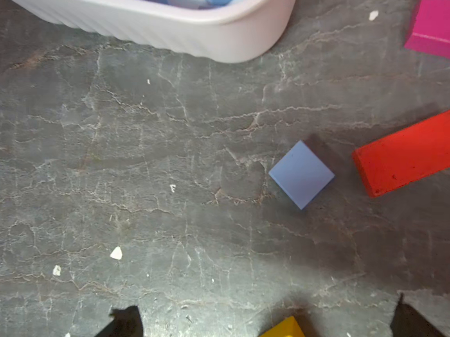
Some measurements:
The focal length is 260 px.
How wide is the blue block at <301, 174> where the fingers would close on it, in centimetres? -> Approx. 3 centimetres
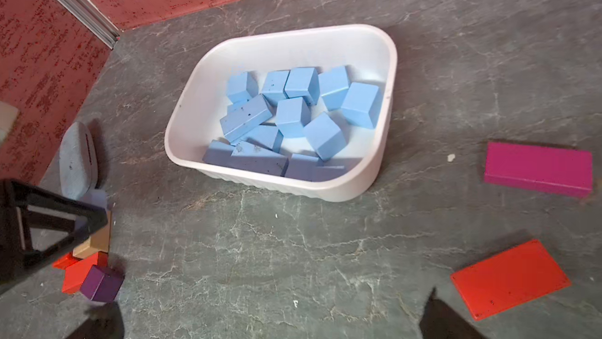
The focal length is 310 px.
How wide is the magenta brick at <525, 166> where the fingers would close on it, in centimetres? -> Approx. 3 centimetres
